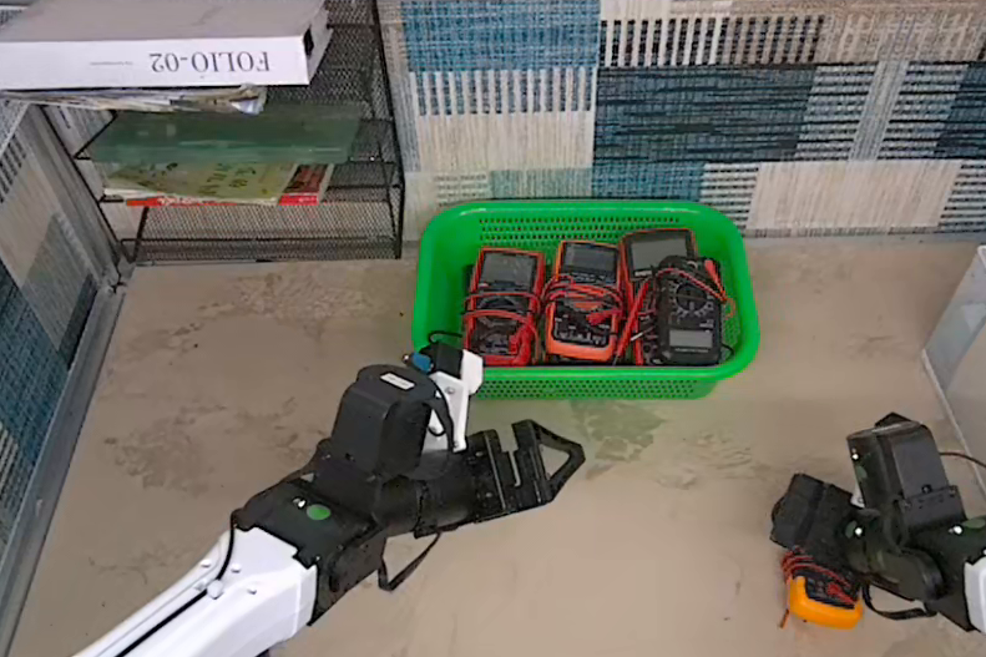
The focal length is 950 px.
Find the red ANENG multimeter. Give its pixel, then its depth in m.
(650, 251), 1.085 m
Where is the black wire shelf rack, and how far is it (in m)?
(369, 203), 1.034 m
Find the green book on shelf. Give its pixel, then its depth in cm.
(177, 153), 96.4 cm
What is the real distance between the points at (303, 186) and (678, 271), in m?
0.41
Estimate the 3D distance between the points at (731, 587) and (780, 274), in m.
0.44
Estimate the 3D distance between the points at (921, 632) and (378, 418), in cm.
60.3
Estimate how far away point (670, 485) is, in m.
1.01
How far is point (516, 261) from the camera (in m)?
1.11
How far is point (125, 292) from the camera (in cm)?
121.6
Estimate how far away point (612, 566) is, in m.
0.95
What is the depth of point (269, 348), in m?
1.14
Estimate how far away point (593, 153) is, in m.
1.17
